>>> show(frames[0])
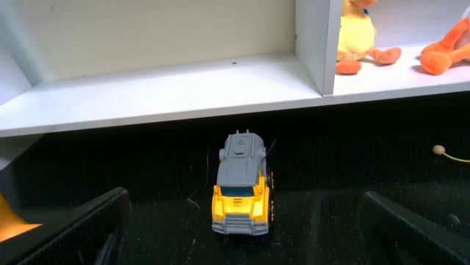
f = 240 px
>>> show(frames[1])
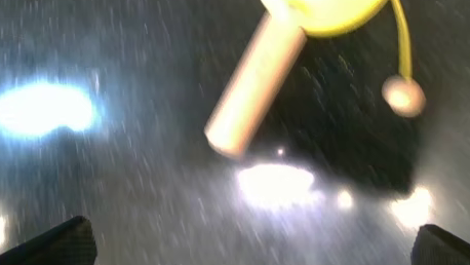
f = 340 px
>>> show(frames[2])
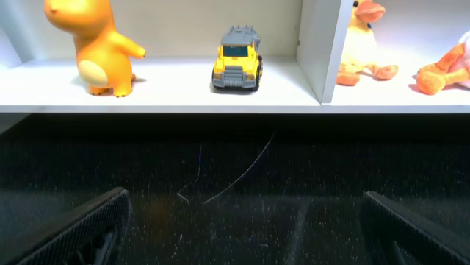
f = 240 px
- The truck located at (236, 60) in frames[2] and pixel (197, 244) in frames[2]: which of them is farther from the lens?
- the truck located at (236, 60) in frames[2]
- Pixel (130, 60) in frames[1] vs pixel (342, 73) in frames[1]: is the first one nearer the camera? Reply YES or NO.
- NO
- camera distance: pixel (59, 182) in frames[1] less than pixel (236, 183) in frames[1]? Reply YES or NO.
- NO
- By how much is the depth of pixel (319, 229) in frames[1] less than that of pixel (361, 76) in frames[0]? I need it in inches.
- 7.2 inches
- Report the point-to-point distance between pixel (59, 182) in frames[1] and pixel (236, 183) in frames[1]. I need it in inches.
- 3.8 inches
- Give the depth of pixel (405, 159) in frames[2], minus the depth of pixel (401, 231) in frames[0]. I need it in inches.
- 11.0 inches
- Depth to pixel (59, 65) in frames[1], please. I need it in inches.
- 6.6 inches
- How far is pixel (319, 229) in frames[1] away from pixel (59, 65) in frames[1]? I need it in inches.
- 5.7 inches
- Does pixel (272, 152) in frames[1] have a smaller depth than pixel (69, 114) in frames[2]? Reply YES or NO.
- YES
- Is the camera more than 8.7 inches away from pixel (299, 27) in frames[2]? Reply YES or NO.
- YES
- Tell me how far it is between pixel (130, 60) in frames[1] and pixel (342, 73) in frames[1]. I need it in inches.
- 3.7 inches
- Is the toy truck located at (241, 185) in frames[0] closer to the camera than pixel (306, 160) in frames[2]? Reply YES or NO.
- YES
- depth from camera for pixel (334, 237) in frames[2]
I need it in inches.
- 9.8 inches
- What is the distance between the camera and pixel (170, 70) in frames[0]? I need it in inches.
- 17.4 inches
